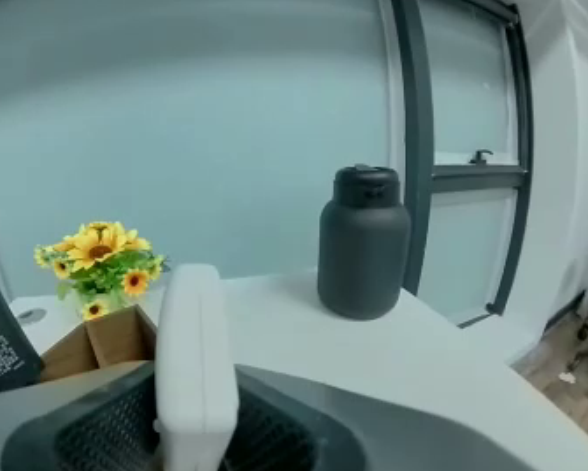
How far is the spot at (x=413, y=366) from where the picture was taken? 33 centimetres
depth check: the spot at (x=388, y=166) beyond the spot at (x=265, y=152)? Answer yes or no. Yes
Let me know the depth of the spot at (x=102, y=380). 7 centimetres
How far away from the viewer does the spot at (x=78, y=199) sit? 64 centimetres
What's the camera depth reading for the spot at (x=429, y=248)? 119 centimetres
